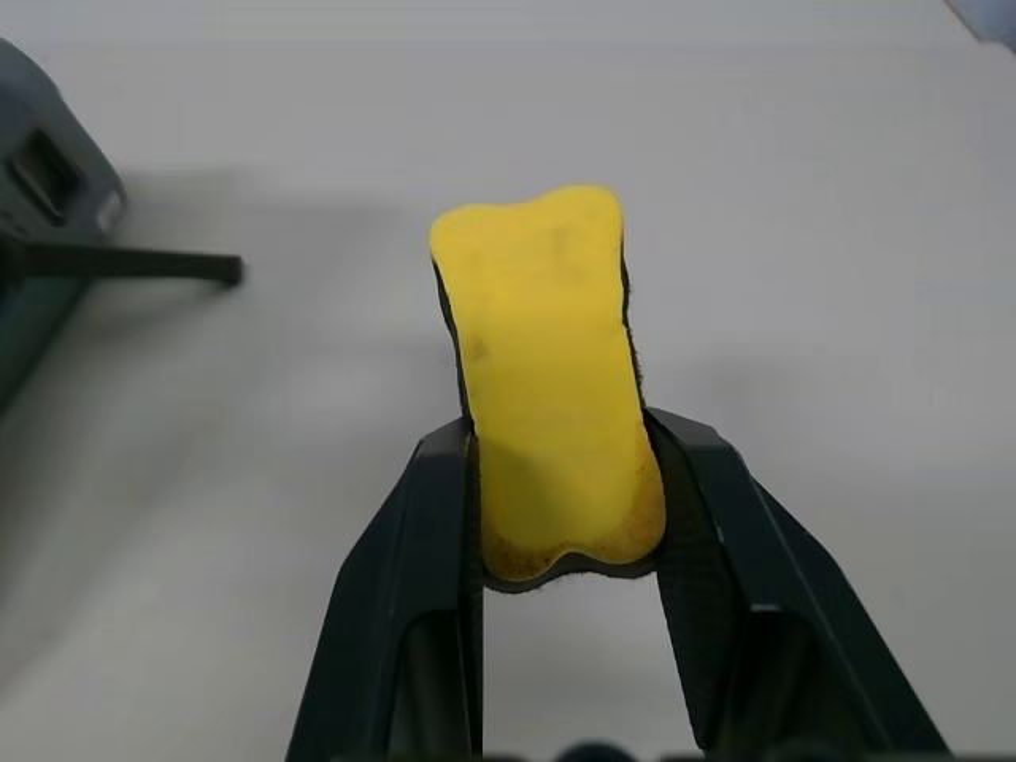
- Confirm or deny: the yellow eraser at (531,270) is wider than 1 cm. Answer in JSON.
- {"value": true}
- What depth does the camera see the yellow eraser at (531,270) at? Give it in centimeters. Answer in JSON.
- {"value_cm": 10.2}
